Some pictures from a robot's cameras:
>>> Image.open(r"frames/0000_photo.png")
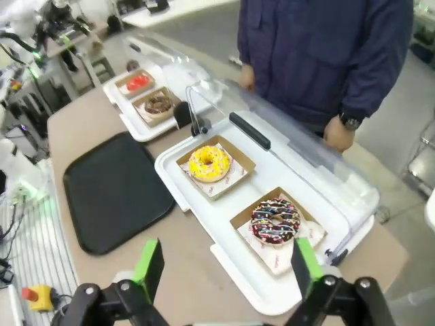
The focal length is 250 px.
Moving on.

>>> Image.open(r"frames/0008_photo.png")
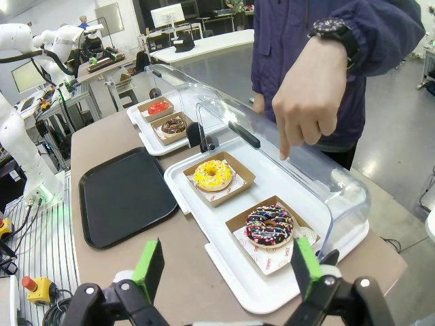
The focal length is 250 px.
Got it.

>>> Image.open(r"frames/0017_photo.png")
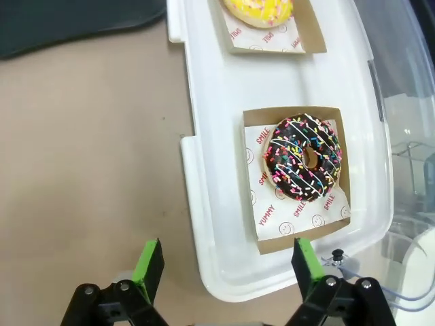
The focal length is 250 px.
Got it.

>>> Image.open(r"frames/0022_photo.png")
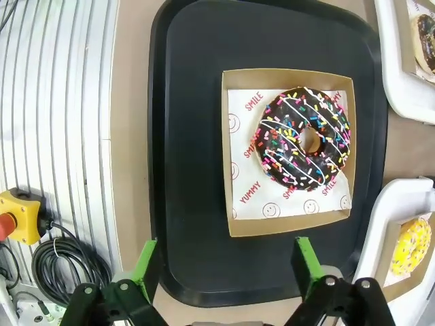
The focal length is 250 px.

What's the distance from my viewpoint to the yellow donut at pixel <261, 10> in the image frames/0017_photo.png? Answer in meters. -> 0.229
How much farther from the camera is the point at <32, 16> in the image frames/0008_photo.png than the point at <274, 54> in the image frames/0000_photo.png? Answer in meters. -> 2.992
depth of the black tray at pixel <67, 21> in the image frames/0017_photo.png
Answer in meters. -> 0.204
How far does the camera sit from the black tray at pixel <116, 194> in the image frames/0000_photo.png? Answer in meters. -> 0.574
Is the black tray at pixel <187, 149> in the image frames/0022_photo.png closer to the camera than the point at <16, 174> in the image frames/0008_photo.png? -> Yes.
